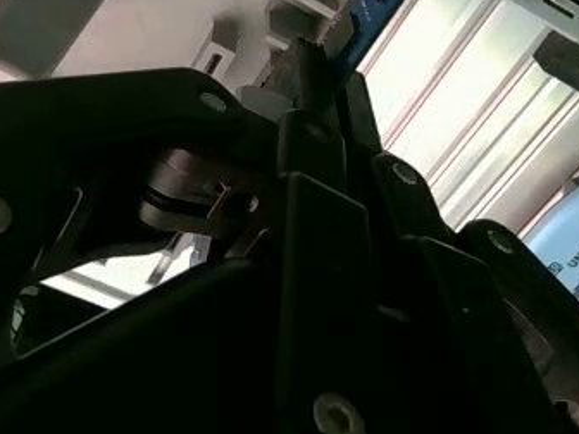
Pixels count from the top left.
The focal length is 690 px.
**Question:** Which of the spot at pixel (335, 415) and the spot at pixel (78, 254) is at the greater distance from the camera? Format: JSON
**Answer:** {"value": "spot at pixel (78, 254)"}

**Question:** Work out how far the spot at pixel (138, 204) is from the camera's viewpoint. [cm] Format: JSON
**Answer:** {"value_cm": 11.0}

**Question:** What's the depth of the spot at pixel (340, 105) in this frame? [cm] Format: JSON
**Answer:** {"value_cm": 14.8}

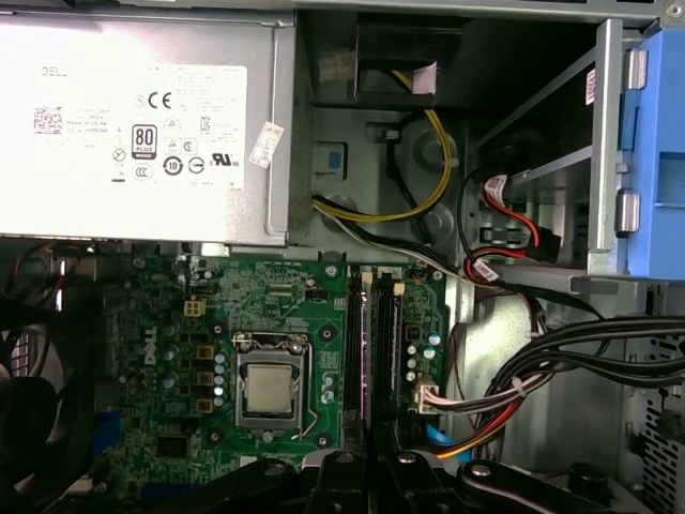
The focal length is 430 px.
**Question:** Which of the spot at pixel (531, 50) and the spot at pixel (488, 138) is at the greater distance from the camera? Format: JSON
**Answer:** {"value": "spot at pixel (488, 138)"}

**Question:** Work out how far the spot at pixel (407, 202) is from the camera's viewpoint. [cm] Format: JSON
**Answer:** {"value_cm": 30.0}

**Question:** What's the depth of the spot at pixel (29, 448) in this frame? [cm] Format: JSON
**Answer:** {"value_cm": 19.6}

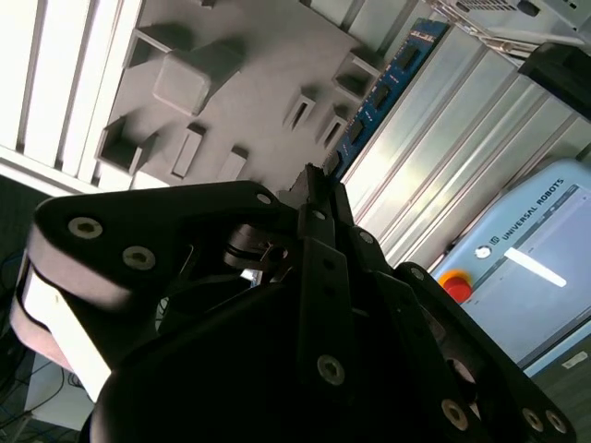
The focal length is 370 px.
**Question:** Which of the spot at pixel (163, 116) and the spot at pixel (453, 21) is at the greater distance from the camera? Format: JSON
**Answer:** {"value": "spot at pixel (163, 116)"}

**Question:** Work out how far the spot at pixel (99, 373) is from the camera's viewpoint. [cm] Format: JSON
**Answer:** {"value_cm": 6.7}

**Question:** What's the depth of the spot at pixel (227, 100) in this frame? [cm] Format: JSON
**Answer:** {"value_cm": 34.4}

